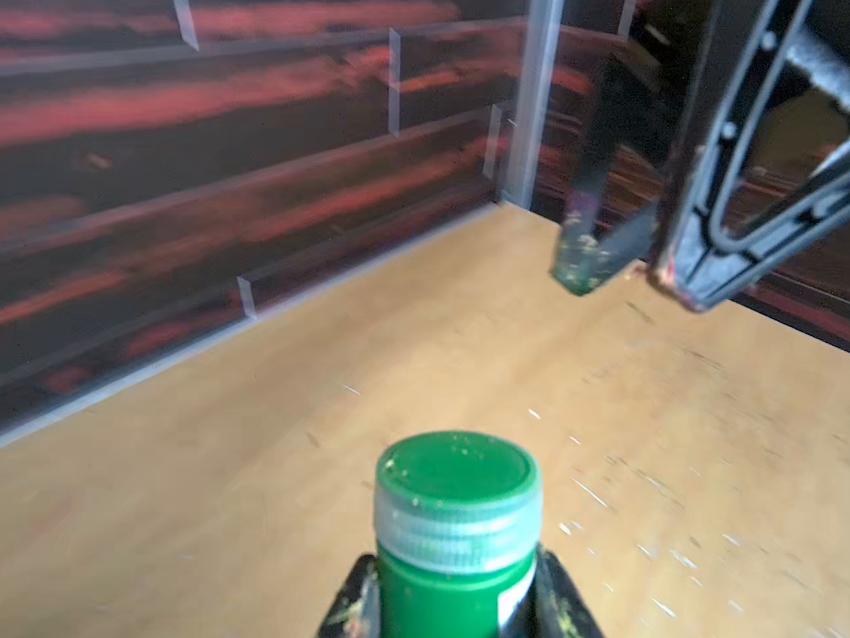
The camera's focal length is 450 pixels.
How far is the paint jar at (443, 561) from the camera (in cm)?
7.8
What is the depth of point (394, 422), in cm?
42.3
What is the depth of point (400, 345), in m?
0.51
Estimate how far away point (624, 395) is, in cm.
46.9
